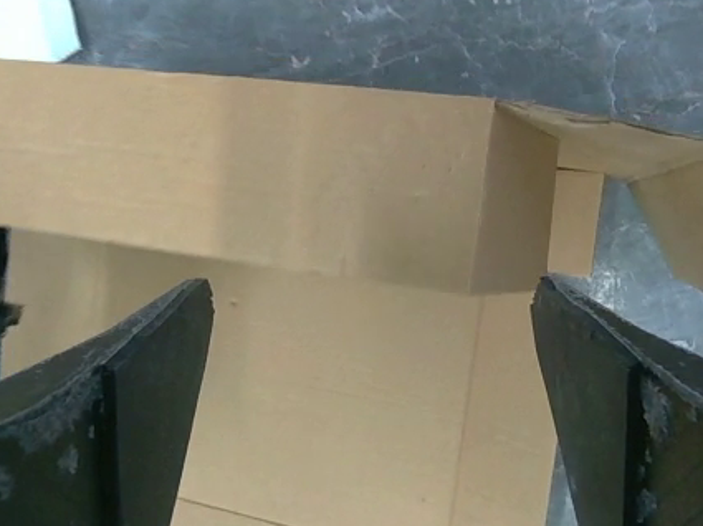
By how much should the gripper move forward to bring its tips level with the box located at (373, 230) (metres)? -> 0.042 metres
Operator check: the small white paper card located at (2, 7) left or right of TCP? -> left
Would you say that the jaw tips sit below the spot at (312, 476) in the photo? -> no
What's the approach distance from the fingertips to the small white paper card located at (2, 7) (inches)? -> 12.5 inches
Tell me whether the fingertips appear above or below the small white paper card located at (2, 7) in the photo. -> below
